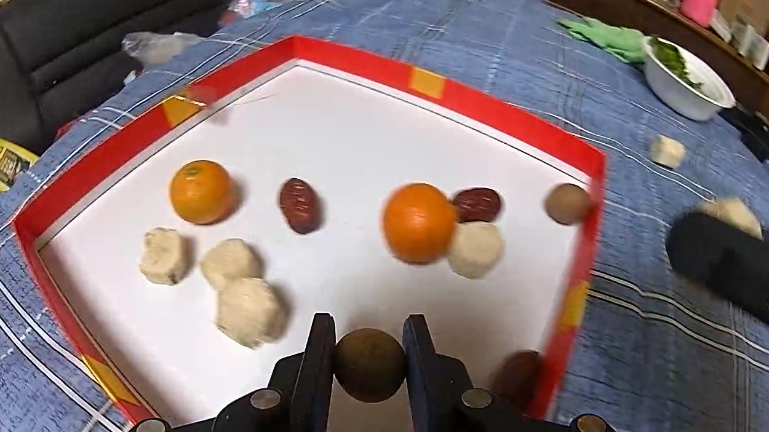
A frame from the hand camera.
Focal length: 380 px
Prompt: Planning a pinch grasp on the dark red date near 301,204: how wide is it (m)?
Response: 0.02 m.

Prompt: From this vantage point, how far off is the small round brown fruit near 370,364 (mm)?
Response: 101 mm.

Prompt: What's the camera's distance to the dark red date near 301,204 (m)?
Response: 0.18 m.

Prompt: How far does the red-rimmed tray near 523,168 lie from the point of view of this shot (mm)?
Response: 230 mm.

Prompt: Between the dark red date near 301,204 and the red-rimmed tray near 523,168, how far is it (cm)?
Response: 15 cm.

